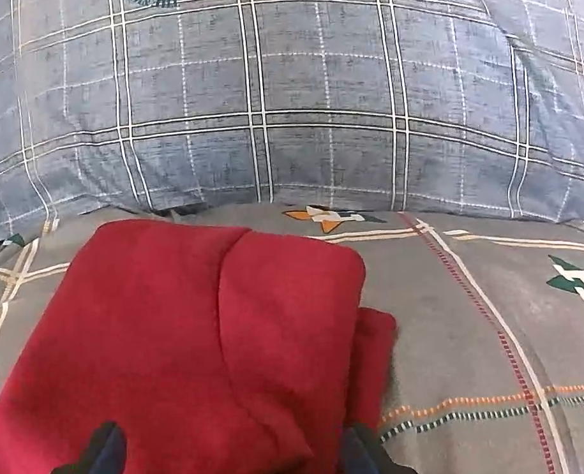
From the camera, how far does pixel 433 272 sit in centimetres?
31.0

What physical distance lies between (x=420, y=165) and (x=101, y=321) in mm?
361

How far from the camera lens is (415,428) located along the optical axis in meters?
0.183

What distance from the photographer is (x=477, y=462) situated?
165mm

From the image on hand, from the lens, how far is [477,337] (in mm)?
241

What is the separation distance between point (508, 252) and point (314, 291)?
243 mm

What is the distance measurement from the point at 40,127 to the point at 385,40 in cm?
42.2

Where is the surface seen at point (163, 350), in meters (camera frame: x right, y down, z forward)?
(-0.059, 0.052, 0.170)

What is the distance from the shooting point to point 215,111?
0.417 meters

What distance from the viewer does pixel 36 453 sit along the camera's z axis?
0.417ft

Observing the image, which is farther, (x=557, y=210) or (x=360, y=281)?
(x=557, y=210)

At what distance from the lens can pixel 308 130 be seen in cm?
42.0

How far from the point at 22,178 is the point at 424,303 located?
487 mm

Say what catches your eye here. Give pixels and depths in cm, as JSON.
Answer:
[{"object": "grey plaid bed sheet", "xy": [542, 347], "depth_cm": 22.8}, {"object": "large blue plaid pillow", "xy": [255, 98], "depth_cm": 41.5}, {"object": "red garment", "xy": [172, 347], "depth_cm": 17.2}]

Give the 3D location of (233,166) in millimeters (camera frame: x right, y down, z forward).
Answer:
(-62, -80, 437)

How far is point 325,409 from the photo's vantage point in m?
0.147

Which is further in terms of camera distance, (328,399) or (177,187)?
(177,187)

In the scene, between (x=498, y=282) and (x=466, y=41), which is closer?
(x=498, y=282)
